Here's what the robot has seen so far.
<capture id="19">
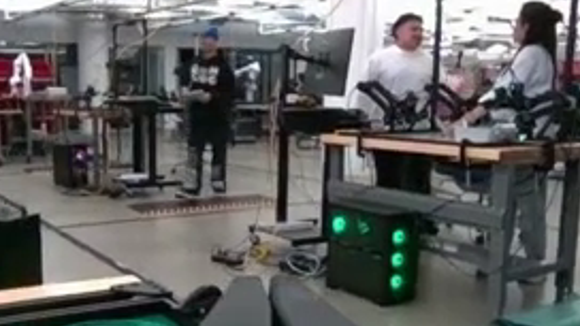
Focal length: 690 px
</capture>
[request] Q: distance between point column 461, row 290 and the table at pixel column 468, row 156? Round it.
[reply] 4 feet
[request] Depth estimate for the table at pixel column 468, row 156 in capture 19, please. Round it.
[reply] 10 feet
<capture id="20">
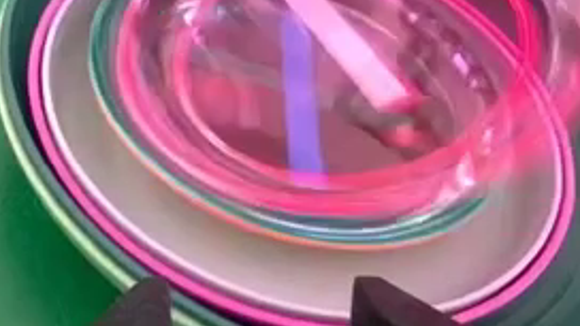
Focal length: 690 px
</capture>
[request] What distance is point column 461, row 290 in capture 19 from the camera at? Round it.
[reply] 13 feet
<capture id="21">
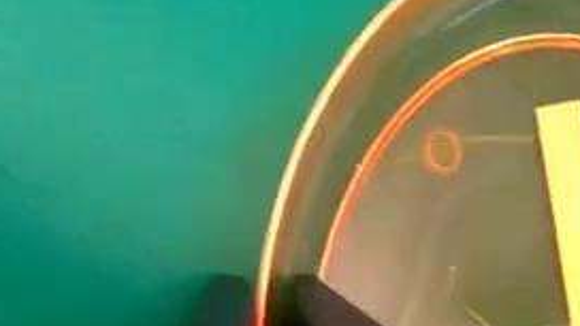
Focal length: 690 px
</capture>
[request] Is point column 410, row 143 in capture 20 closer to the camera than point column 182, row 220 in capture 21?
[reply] no
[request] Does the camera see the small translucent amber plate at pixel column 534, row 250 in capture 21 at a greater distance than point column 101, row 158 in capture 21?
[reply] yes
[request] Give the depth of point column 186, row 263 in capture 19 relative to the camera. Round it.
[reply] 13 feet
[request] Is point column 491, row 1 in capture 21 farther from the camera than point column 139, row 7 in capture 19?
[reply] no
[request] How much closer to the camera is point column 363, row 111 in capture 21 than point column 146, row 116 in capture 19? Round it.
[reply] 19 feet
